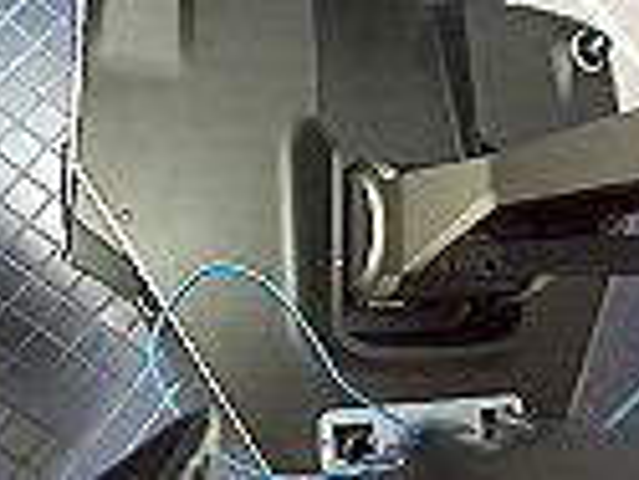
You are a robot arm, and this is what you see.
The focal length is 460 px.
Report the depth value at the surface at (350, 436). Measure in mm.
approx. 403 mm
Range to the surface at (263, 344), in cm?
approx. 39 cm
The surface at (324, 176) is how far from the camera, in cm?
approx. 42 cm
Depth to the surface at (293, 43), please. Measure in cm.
approx. 46 cm
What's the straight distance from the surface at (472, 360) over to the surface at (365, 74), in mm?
approx. 331 mm
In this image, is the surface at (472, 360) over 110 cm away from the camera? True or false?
false
